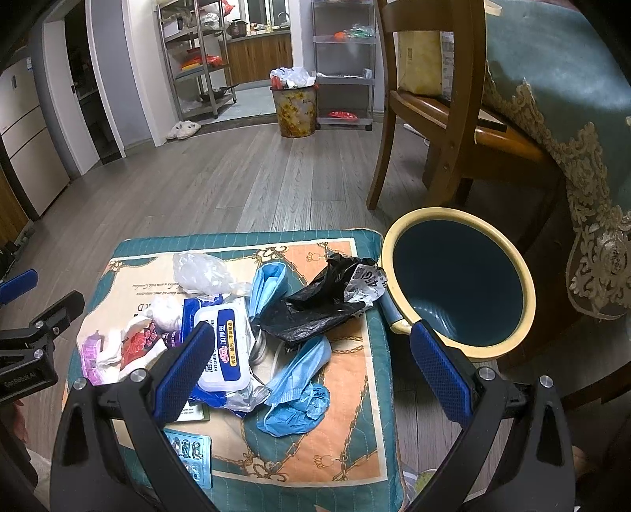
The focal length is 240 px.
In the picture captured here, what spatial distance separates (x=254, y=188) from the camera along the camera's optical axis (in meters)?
0.90

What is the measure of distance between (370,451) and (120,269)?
49.5cm

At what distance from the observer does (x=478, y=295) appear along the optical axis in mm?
393

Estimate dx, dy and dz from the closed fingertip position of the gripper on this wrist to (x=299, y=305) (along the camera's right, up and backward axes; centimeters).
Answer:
(-1.6, -1.4, -12.5)

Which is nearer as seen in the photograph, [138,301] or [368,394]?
[368,394]

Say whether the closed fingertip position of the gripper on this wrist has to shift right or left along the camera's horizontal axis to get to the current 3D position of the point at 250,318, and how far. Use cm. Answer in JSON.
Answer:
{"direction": "left", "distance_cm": 7.0}

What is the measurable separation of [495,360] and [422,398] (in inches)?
8.57

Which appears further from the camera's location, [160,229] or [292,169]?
[292,169]

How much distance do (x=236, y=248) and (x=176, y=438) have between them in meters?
0.29

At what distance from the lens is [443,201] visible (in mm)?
369

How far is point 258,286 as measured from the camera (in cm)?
27.4

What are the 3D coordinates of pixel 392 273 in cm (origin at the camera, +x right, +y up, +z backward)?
(10.0, -1.9, -29.0)

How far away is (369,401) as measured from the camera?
0.22 meters

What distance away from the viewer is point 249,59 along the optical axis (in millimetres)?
2253

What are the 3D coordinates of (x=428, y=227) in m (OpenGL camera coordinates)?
(0.196, 0.051, -0.375)

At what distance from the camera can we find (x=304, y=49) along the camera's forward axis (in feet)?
3.31

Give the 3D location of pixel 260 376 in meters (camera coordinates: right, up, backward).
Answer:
(-0.060, -0.136, -0.250)

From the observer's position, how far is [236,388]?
8.23 inches

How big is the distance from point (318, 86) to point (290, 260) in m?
1.13

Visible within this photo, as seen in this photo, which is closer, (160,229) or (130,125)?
(160,229)

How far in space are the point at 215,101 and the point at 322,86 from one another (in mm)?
1020

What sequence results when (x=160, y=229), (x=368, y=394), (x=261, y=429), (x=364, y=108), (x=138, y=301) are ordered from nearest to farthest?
1. (x=261, y=429)
2. (x=368, y=394)
3. (x=138, y=301)
4. (x=160, y=229)
5. (x=364, y=108)

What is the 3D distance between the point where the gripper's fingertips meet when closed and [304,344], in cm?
10.5

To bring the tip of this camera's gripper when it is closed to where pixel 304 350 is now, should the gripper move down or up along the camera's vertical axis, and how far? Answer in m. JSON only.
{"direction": "down", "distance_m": 0.052}

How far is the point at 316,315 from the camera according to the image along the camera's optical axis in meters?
0.23

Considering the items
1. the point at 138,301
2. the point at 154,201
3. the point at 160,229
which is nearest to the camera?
the point at 138,301

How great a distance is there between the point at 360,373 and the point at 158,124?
2031 millimetres
